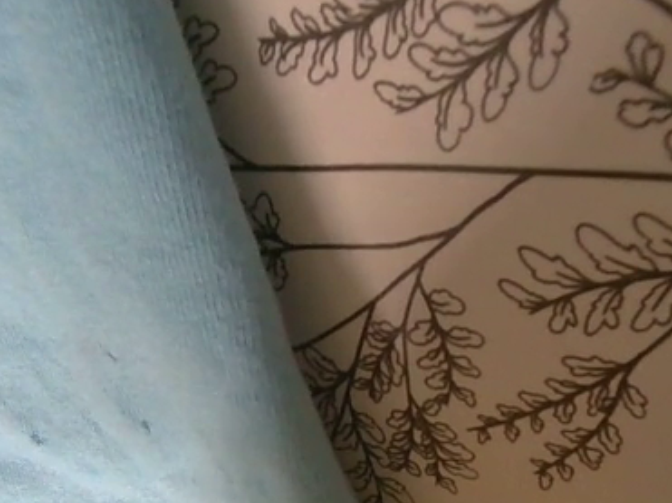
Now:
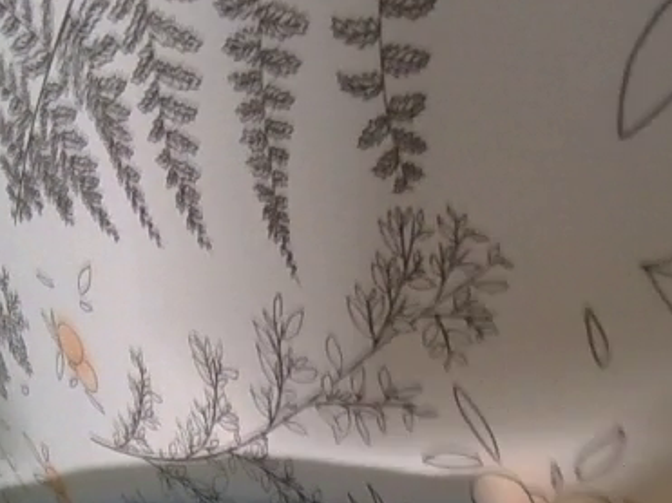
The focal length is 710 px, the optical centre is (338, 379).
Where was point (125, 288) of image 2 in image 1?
out of view
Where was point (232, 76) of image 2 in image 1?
out of view
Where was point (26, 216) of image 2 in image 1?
out of view
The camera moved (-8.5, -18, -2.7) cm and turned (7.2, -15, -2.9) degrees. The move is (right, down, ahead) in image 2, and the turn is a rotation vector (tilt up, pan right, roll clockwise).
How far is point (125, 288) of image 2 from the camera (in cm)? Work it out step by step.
Match in image 1: out of view, so can't triangulate
Depth ~ 12.5 cm
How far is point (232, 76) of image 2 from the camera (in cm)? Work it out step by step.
Match in image 1: out of view, so can't triangulate
Depth ~ 8.6 cm
